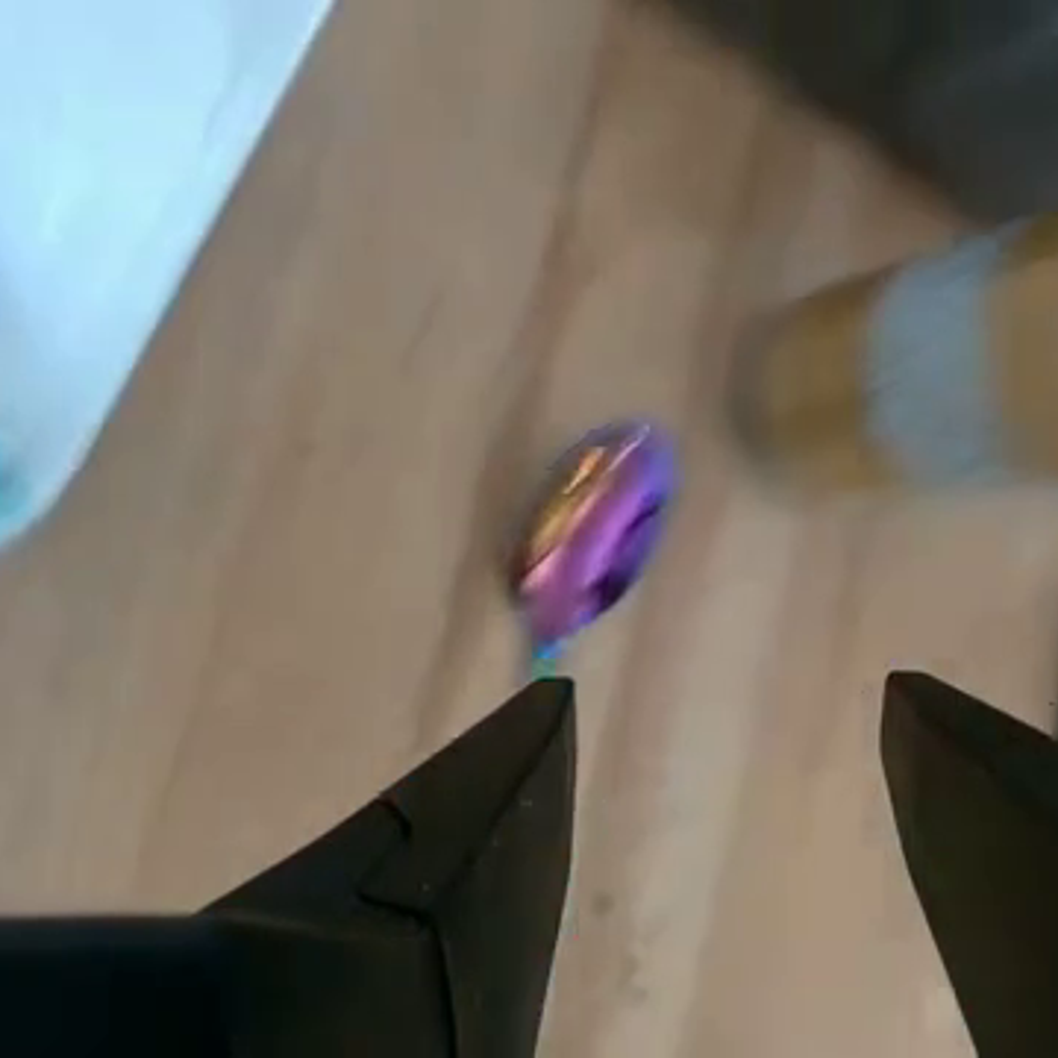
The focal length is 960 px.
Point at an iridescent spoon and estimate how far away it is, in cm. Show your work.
Pixel: (598, 524)
Edges: (532, 650), (645, 424)
Size in pixels = sqrt((645 - 532)^2 + (650 - 424)^2) = 253 px
Physical size ≈ 5.9 cm
Depth = focal length * physical size / size in pixels = 960 * 5.9 / 253 = 22.4 cm
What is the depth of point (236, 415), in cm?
18.9
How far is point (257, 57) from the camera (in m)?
0.191
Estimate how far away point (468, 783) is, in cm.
7.7
